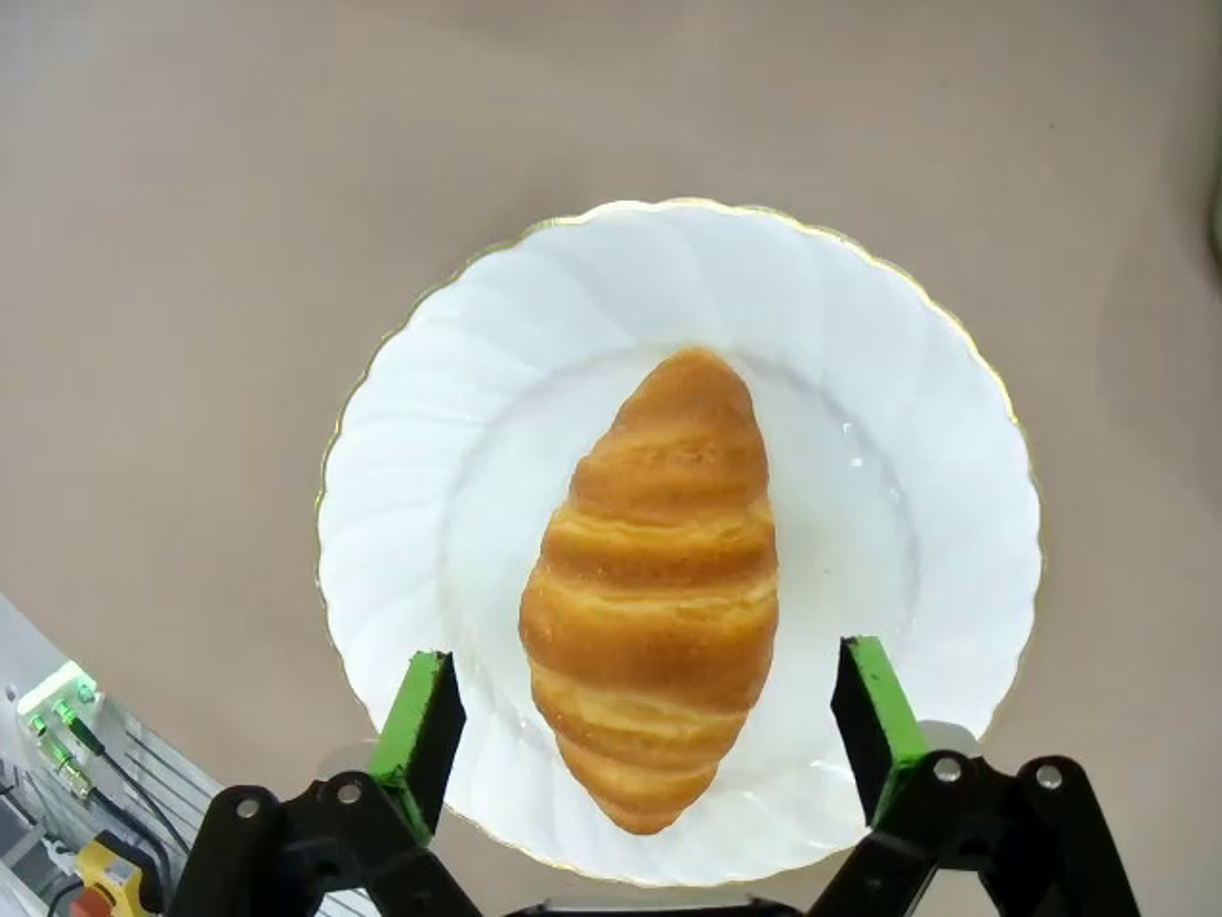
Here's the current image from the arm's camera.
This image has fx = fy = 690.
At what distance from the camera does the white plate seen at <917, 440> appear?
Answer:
approx. 18cm
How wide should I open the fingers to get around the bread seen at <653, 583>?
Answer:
approx. 7cm
